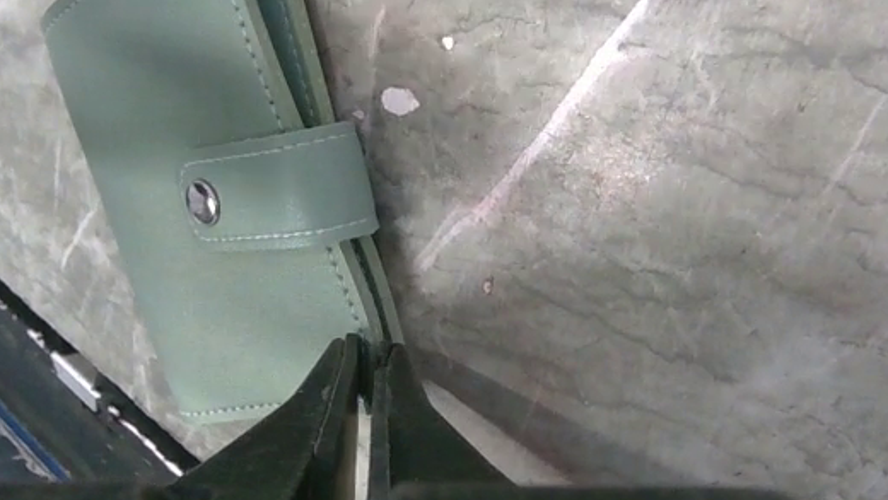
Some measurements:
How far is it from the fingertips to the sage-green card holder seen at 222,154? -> 5.0 cm
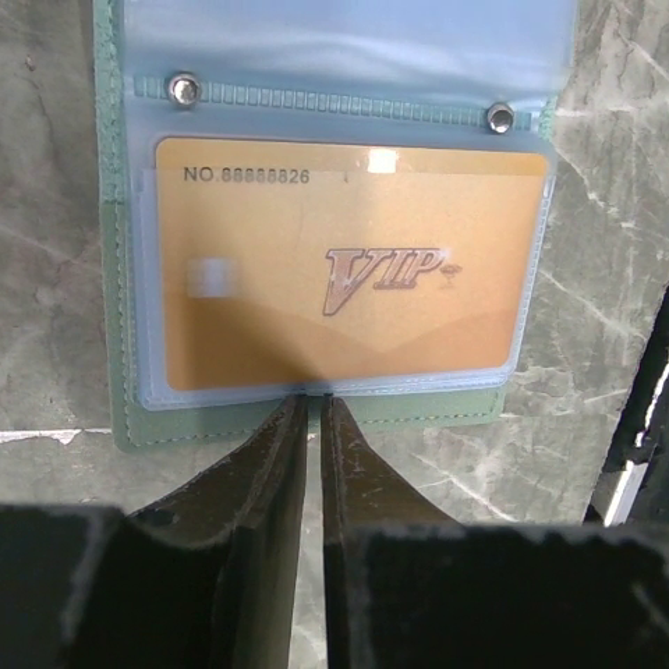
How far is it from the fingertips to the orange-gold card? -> 4.1 cm
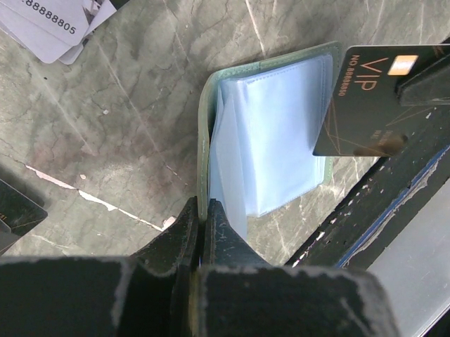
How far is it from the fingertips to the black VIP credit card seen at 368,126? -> 10.3 cm
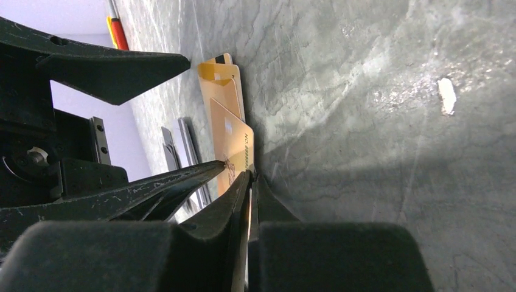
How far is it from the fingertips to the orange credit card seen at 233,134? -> 2.7 cm
